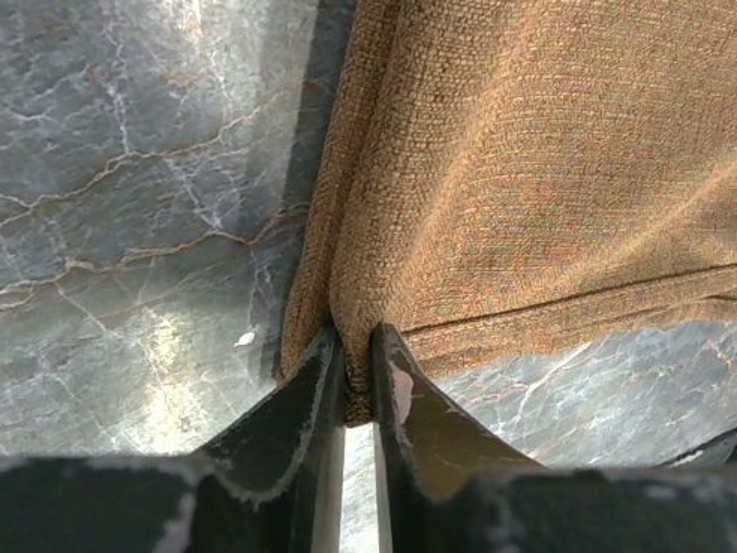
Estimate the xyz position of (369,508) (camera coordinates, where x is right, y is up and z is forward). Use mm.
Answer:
(0, -78, 220)

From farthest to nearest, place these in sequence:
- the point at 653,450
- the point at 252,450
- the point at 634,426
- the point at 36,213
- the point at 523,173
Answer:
the point at 653,450
the point at 634,426
the point at 523,173
the point at 36,213
the point at 252,450

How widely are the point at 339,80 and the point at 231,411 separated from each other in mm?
83

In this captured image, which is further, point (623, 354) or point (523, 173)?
point (623, 354)

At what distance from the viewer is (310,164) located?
0.125 m

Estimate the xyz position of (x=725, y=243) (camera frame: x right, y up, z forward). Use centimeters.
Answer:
(12.8, 1.2, 23.2)

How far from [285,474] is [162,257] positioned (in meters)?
0.064

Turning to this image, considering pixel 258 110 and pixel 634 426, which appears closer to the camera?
pixel 258 110

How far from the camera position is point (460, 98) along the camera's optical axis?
121 millimetres

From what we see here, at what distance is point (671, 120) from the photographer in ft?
0.559

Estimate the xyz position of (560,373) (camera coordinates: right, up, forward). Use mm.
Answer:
(69, -35, 235)

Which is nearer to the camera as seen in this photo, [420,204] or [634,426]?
[420,204]

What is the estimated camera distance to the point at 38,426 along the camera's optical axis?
0.128 m

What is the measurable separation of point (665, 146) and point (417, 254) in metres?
0.084

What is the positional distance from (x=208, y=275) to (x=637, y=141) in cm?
11.5

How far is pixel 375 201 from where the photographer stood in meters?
0.126

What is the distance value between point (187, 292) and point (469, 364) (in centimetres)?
9.1

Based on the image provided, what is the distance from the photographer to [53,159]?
0.099 metres

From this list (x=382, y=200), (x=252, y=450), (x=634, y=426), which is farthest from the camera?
(x=634, y=426)

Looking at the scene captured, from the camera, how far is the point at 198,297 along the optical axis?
13.0 cm

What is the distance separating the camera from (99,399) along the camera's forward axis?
132mm

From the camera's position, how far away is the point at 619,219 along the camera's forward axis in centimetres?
18.2

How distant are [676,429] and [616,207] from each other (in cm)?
21.7
